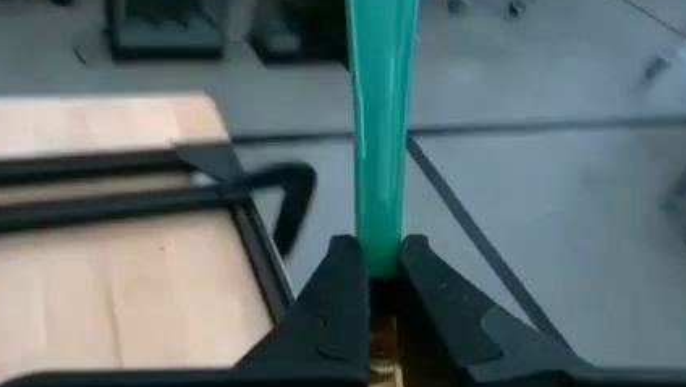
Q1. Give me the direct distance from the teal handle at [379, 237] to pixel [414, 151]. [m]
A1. 2.106 m

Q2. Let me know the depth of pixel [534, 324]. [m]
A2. Approximately 1.646 m.

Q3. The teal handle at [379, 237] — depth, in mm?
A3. Close to 102 mm.

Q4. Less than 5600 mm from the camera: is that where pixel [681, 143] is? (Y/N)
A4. Y

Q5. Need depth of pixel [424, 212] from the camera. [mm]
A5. Close to 1905 mm.

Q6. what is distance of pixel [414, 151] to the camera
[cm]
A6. The camera is 218.0 cm from pixel [414, 151].

